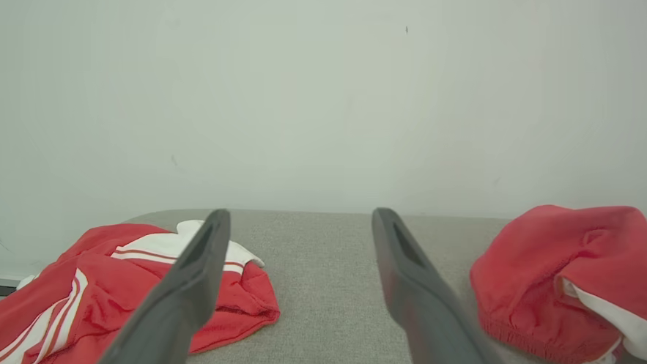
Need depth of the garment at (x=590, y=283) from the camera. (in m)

0.225 m

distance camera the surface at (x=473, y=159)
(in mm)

632 mm

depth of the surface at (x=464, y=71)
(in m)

0.585 m

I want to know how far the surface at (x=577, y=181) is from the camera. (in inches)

25.2 in

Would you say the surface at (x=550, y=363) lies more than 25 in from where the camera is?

no

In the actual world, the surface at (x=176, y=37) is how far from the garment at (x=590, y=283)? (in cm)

61.5 cm

